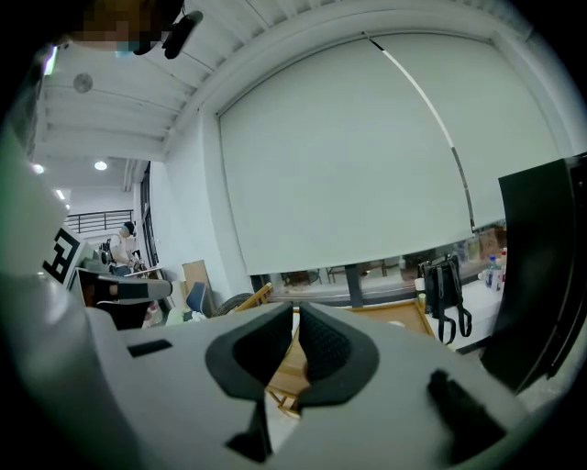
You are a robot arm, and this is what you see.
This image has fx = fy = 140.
Please report the distance between the lens and pixel [295, 196]. Relative to the camera, pixel [295, 196] sits at a depth of 94.5 centimeters.
Of the two, pixel [319, 261] and pixel [174, 206], which one is farther back? Seen from the camera, of pixel [319, 261] and pixel [174, 206] the further one is pixel [174, 206].
Estimate the extra distance from the camera to pixel [173, 246] compared with pixel [283, 268]. The range offset of pixel [173, 246] beyond pixel [283, 268] is 57.6 centimeters.
how far away is pixel [378, 207] from the camera in this shot From the viewpoint of this photo, pixel [378, 207] is 72.7 centimeters away.
What distance separates pixel [296, 226] from the camera? The depth at pixel [296, 226] is 96.8 centimeters.
Pixel [173, 246] to pixel [174, 206], how far? As the crow flies, pixel [173, 246] to pixel [174, 206] is 59.4 centimeters.
